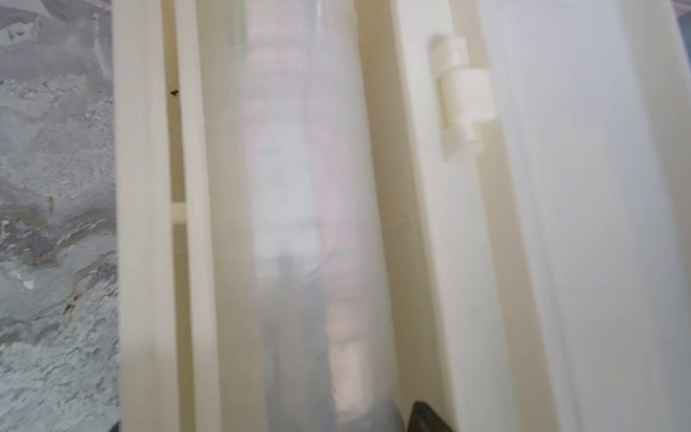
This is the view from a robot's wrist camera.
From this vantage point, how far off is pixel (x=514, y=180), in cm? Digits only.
10.6
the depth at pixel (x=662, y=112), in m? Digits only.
0.136
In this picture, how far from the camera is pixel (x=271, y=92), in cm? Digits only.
8.3
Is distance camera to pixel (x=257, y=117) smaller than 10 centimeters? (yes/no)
Yes
